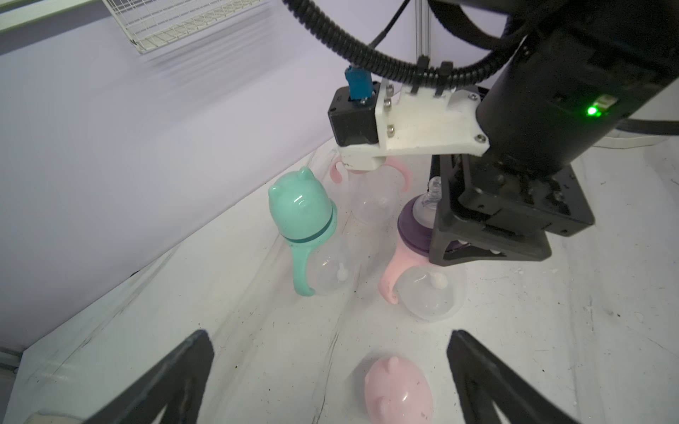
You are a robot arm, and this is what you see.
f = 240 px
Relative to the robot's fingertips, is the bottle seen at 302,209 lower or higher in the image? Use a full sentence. The bottle seen at 302,209 is higher in the image.
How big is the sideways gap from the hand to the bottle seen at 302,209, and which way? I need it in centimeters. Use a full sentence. To line the gripper up with the bottle seen at 302,209, it needs to move 3.1 centimeters left.
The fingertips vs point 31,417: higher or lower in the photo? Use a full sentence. In the photo, the fingertips appear higher than point 31,417.
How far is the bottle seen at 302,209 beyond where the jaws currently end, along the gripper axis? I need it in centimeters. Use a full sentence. The fingertips would draw even with the bottle seen at 302,209 after a forward move of 15.4 centimeters.
